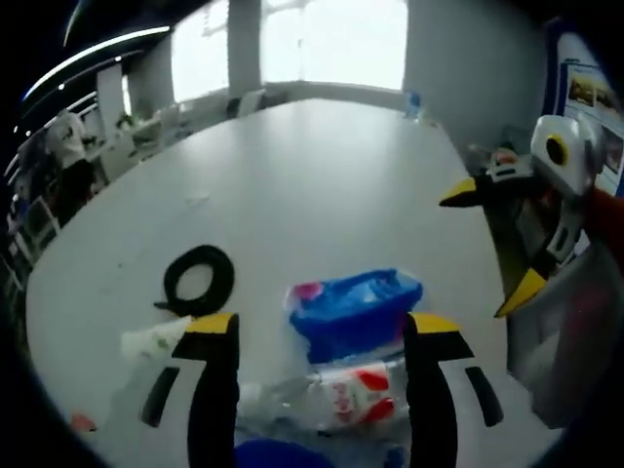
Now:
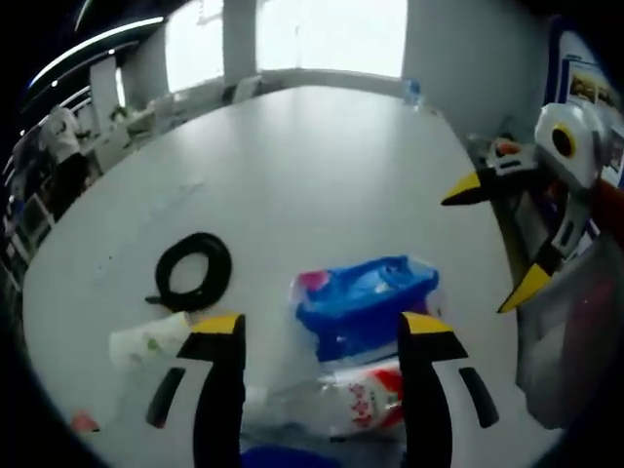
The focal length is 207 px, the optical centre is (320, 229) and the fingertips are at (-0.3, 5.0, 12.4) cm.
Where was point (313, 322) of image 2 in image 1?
[306, 327]
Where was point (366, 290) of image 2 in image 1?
[355, 300]
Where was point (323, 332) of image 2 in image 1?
[314, 337]
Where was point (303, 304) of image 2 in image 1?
[297, 311]
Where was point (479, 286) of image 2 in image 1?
[467, 295]
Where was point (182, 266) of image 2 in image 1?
[189, 276]
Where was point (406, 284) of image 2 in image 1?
[392, 294]
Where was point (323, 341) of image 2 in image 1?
[314, 345]
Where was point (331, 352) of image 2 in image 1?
[322, 355]
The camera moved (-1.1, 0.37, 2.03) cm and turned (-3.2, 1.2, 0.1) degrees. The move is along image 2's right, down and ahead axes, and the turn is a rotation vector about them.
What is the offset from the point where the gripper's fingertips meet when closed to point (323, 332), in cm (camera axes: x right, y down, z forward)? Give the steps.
In image 1: (314, 337)
Lens distortion: small
Without the rotation = (314, 337) rotated by (3.2, -1.2, -0.1) degrees = (310, 323)
Shift in x = 310 - 323 = -13 px
Pixels from centre = 310 - 320 = -10 px
Depth = (focal length * move right - pixels from centre * move ahead) / shift = (207 * (-1.1) - (-10) * 2.03) / (-13) = (-227.7 - (-20.3)) / (-13) = -207.4 / (-13) = 16.0 cm
Right of the camera ≈ 0.3 cm
Down from the camera ≈ 8.8 cm
From the fingertips = (right, down, depth) - fingertips = (0.3, 8.8, 16.0) - (-0.3, 5.0, 12.4) = (0.6, 3.8, 3.6) cm
Between the fingers? no
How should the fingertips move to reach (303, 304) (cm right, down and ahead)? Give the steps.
In image 1: (297, 311)
Lens distortion: too large to triangulate
Depth ≈ 15.7 cm
Right of the camera ≈ -1.3 cm
Down from the camera ≈ 6.0 cm
From the fingertips = (right, down, depth) - fingertips = (-1.3, 6.0, 15.7) - (-0.3, 5.0, 12.4) = (-1.0, 1.0, 3.3) cm
Between the fingers? no
